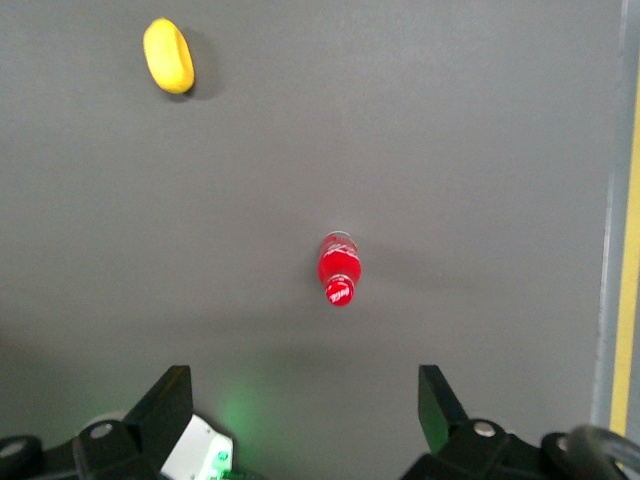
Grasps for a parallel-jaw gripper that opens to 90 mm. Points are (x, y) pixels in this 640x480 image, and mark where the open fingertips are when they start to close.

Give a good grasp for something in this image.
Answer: [[143, 68], [205, 56]]

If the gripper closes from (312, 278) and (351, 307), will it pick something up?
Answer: Yes

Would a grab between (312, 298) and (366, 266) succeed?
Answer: Yes

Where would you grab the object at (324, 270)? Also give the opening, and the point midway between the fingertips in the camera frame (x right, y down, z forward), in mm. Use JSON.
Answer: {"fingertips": [[313, 281], [362, 275]], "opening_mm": 51, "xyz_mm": [14, 39, 398]}

